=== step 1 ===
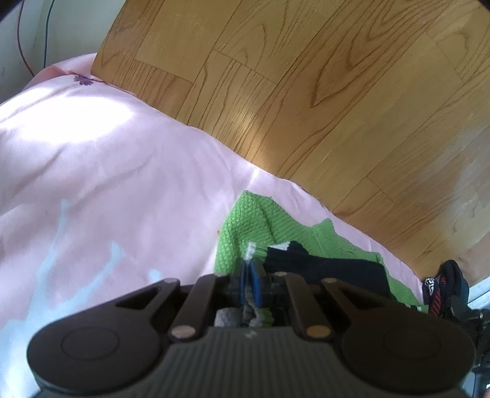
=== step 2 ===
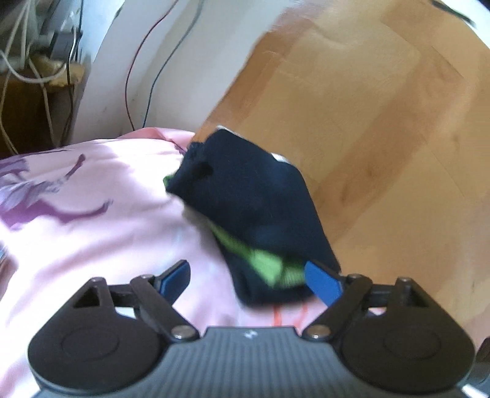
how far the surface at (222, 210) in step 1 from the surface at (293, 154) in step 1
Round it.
around 14 centimetres
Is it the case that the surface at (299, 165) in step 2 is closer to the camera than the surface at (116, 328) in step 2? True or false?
false
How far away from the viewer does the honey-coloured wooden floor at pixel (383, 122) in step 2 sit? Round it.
around 31 centimetres
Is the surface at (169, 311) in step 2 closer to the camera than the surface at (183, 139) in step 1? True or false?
true
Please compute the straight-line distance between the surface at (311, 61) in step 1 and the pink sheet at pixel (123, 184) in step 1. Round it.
around 22 centimetres
